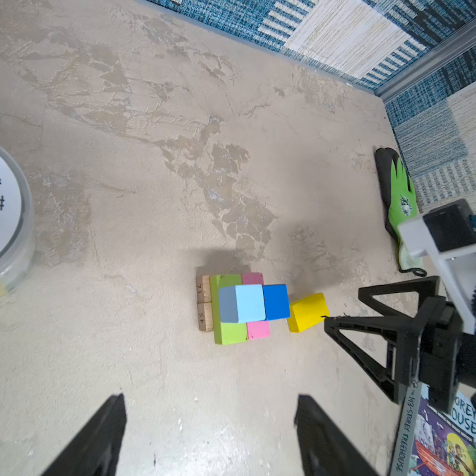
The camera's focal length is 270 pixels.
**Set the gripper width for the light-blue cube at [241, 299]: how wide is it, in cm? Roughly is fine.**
The light-blue cube at [241, 299]: about 4 cm.

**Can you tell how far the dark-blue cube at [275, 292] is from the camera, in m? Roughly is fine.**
It's 0.25 m away.

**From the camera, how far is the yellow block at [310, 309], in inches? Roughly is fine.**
I'd say 13 in.

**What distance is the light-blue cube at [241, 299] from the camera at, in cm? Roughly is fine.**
Maybe 23 cm.

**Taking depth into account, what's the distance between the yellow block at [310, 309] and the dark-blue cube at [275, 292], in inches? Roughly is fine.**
I get 4 in.

